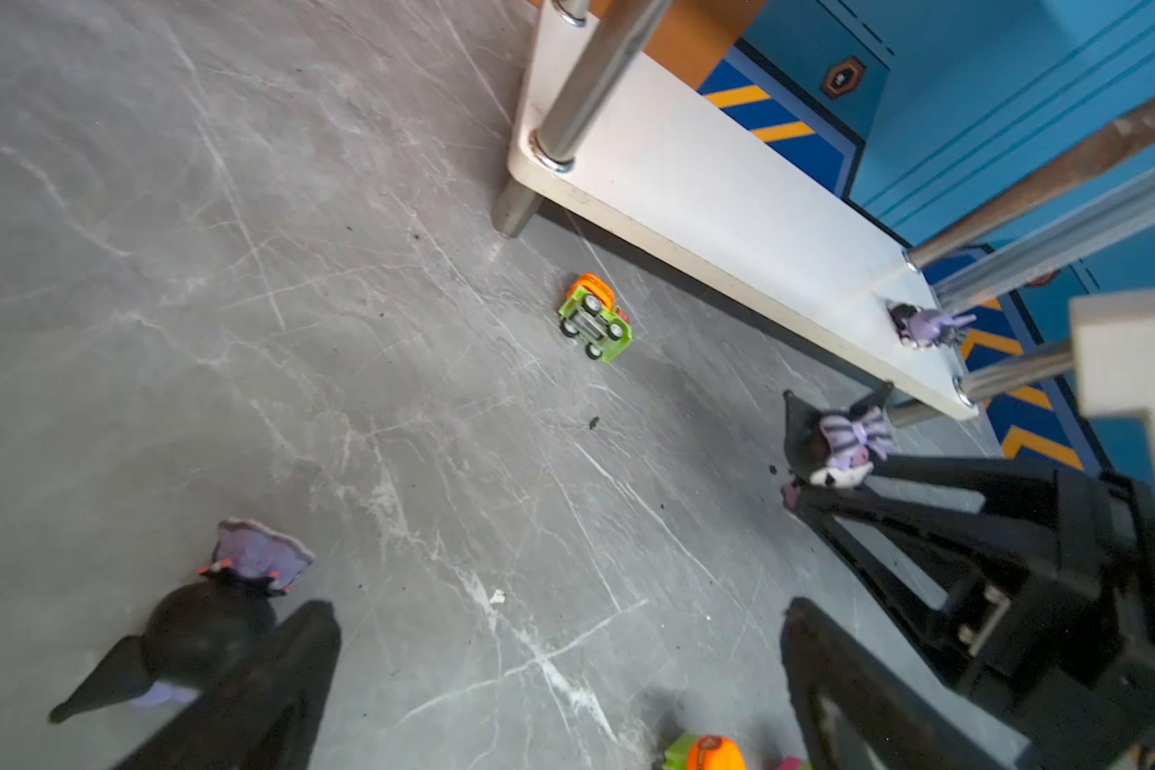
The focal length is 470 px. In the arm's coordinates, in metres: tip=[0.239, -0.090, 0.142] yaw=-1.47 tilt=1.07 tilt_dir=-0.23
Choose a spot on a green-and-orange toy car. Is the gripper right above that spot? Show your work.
Green-and-orange toy car: at (596, 323)
Where the gripper would land: (388, 637)
Gap right in the image ≈ 0.097 m
Gap up in the image ≈ 0.164 m
Image right, in the arm's axes = (cos(yaw), sin(yaw)) = (cos(-1.47), sin(-1.47)) = (0.101, -0.995)
Image up, in the arm's axes = (-sin(yaw), cos(yaw)) = (0.995, 0.101)
Move = gap right × image right + gap up × image up = 0.097 × (0.101, -0.995) + 0.164 × (0.995, 0.101) = (0.173, -0.080) m
Target = tip + move = (0.239, -0.090) + (0.173, -0.080) = (0.412, -0.170) m
Distance to move = √(0.173² + (-0.080)²) = 0.191 m
Lined up (within 0.02 m)? 0.191 ≥ 0.02, so no
